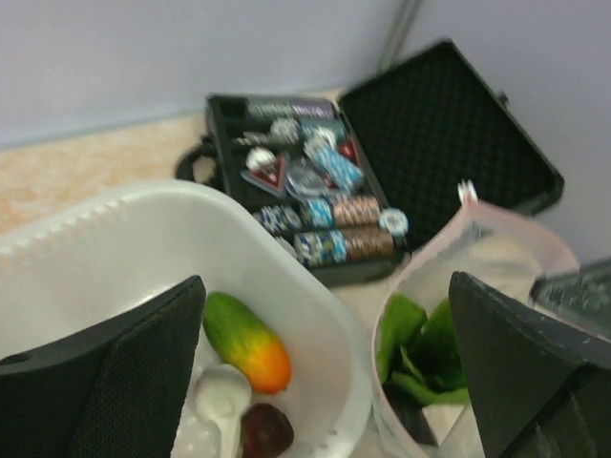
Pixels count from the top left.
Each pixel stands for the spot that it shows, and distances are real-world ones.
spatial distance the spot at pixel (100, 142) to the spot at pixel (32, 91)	10 centimetres
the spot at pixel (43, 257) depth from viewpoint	34 centimetres
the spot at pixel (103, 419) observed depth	8 centimetres
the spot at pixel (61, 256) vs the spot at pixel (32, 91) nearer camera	the spot at pixel (61, 256)
